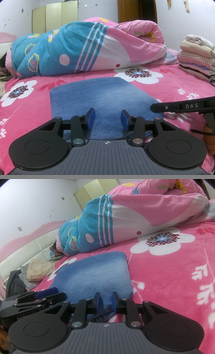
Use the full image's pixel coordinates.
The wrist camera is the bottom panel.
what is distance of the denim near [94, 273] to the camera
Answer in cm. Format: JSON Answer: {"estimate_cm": 22.3}
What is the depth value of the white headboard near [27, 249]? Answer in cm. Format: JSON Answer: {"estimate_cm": 91.3}
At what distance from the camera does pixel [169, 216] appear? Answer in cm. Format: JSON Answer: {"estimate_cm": 28.2}
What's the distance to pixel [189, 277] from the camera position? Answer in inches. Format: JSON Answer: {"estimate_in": 4.8}
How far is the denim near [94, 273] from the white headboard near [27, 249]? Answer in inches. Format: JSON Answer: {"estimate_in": 47.2}
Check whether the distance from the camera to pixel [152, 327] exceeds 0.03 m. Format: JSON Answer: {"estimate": true}
